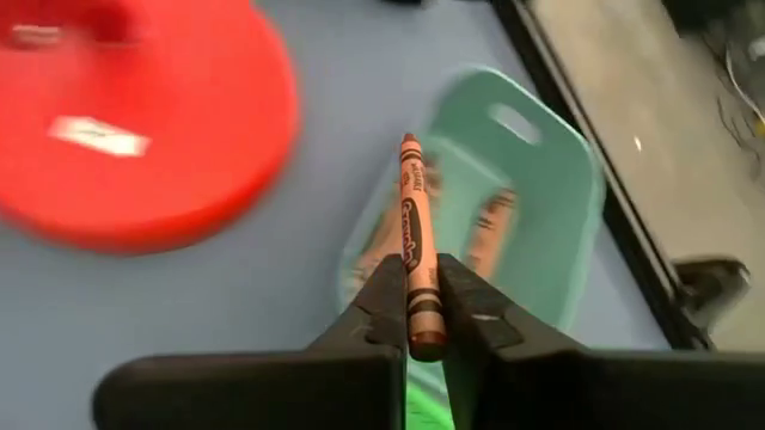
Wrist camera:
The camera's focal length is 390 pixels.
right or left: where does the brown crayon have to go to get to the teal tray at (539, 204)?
right
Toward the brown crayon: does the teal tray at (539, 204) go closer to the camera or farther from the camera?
closer
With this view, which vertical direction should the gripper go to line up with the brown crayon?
up
